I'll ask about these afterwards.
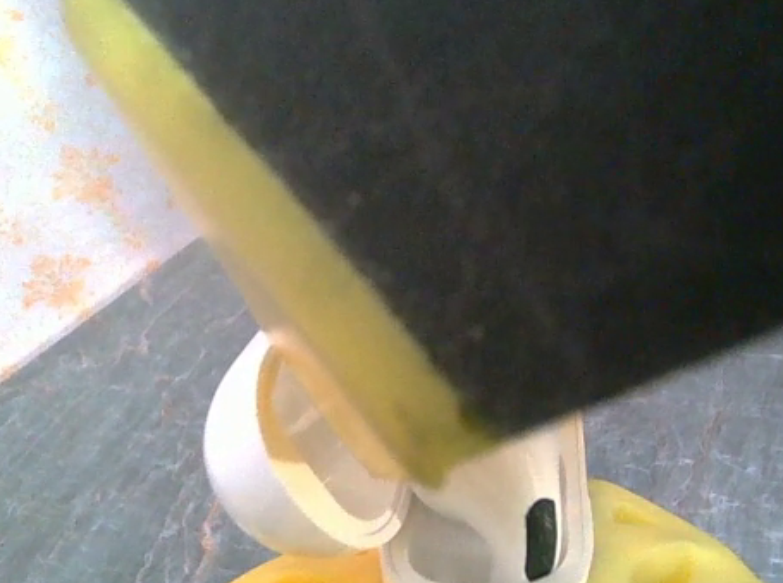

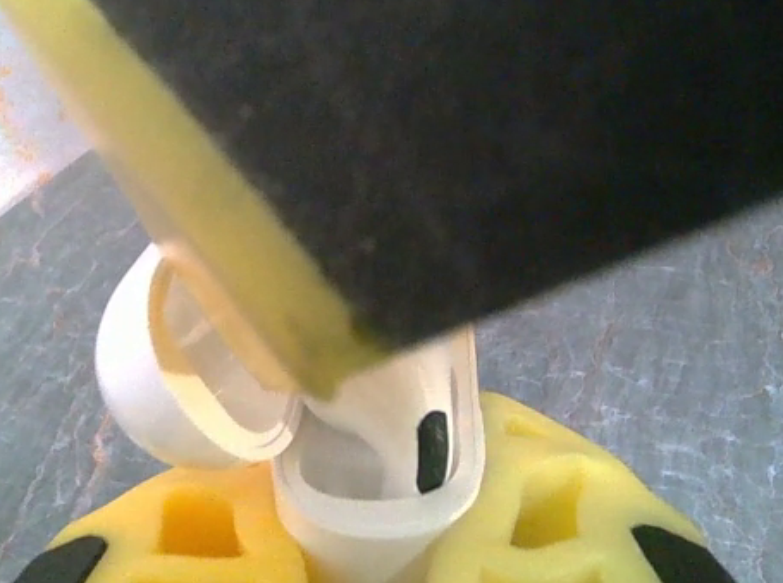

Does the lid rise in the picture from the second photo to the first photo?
No
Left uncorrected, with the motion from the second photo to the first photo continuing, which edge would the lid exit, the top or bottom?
Bottom
